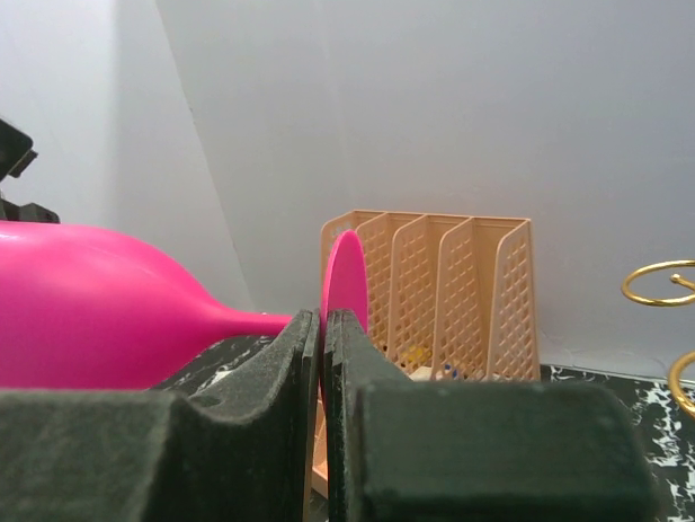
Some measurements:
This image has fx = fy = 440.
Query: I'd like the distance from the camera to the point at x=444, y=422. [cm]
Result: 3.2 cm.
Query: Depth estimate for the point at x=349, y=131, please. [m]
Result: 0.798 m or so.
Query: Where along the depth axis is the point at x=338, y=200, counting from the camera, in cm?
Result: Estimated at 87.2 cm.
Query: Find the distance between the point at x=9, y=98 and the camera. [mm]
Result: I'd say 725 mm.
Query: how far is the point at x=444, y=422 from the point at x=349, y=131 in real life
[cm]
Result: Roughly 80.4 cm in a straight line.
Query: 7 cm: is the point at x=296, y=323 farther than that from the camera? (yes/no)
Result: Yes.
